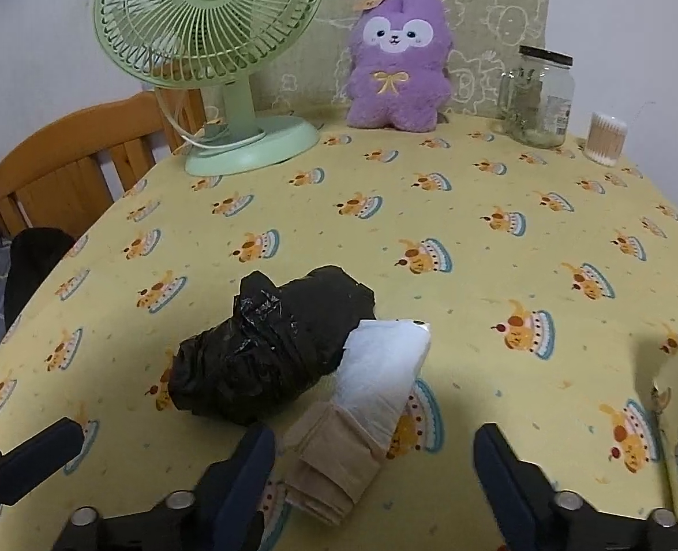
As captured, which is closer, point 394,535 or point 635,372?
point 394,535

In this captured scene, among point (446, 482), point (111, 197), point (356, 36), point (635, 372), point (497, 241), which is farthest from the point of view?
point (111, 197)

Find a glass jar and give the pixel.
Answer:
(541, 96)

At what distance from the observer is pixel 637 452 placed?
0.352ft

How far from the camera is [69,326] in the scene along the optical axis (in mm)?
213

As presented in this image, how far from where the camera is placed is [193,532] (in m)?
0.060

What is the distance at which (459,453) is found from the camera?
0.413ft

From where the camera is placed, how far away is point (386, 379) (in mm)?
139

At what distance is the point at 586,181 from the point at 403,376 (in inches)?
13.66

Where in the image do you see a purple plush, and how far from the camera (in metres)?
[400, 79], 0.397 metres

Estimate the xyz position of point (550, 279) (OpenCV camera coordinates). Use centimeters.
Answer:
(13.7, -0.2, 20.3)

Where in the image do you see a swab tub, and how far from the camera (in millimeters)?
[607,137], 359 millimeters

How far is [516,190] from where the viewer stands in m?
0.300

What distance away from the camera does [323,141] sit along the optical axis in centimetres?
42.6

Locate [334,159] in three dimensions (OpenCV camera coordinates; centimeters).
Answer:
(-0.7, -12.5, 37.0)

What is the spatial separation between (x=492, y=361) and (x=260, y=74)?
56.5cm

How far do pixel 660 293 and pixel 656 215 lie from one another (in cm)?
16.5

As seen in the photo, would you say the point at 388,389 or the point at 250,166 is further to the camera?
the point at 250,166

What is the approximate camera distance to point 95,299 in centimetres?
23.2

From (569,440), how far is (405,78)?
42.4 cm

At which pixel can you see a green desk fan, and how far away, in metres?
(215,50), 0.261 metres
